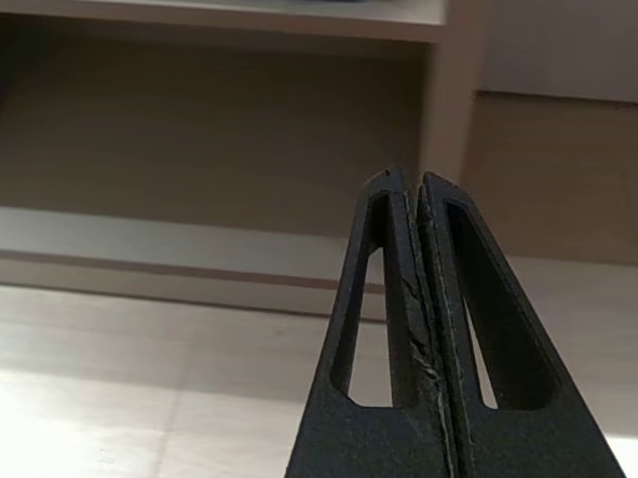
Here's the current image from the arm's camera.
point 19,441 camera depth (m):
0.80
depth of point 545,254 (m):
0.97
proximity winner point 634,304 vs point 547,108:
point 634,304
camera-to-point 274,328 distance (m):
0.90
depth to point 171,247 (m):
0.89
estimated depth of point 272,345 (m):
0.88
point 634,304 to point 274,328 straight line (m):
0.48
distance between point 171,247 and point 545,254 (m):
0.51
